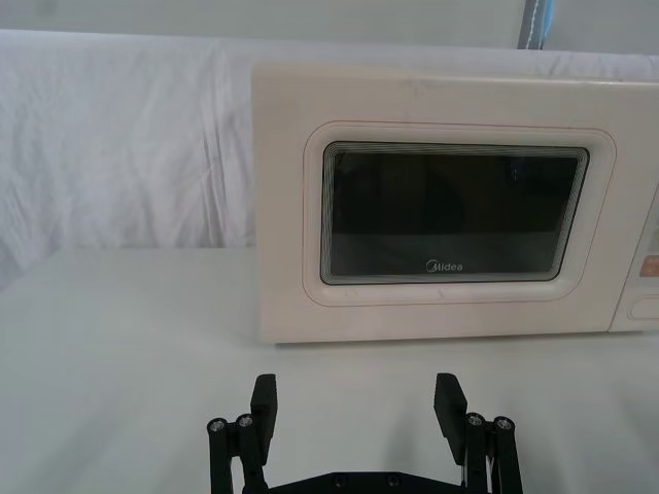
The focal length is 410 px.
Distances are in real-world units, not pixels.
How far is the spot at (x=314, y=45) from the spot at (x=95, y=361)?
513 millimeters
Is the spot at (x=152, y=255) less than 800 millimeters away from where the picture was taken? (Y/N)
Y
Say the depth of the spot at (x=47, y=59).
576 millimeters
